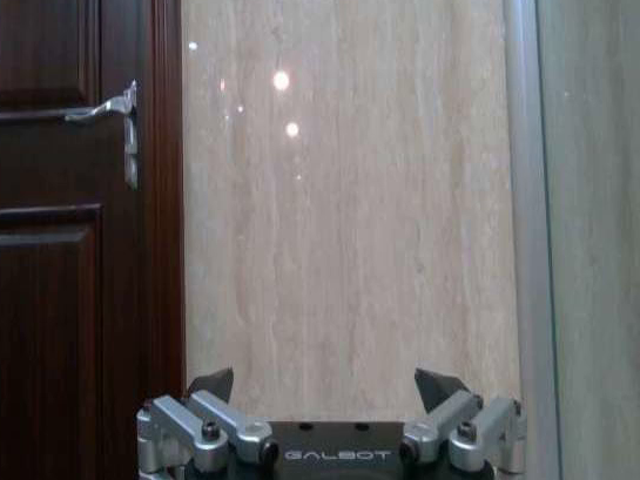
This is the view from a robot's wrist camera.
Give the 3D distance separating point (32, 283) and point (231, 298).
15.5 in
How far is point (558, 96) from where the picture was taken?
20.9 in
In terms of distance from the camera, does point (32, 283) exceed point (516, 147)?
Yes
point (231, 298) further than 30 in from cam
No
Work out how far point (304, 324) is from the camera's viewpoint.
21.7 in
